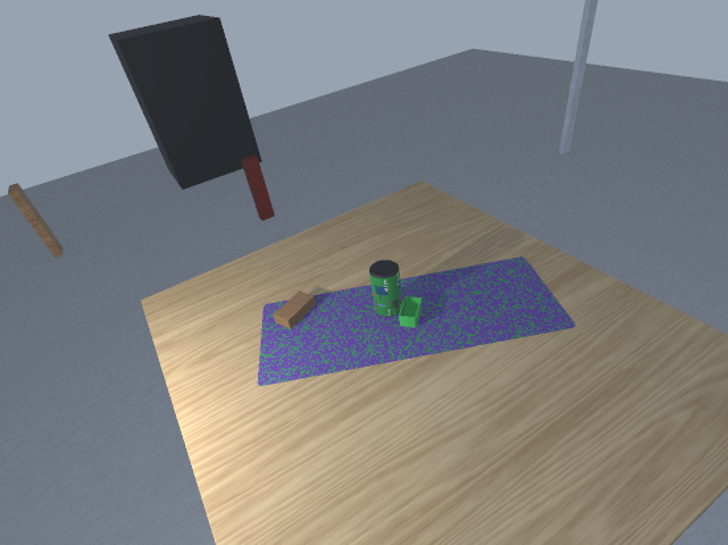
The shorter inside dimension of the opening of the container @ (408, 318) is 3.5 cm.
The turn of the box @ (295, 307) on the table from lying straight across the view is 56 deg.
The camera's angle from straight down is 53 deg.
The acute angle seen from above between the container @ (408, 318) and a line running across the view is 73 deg.
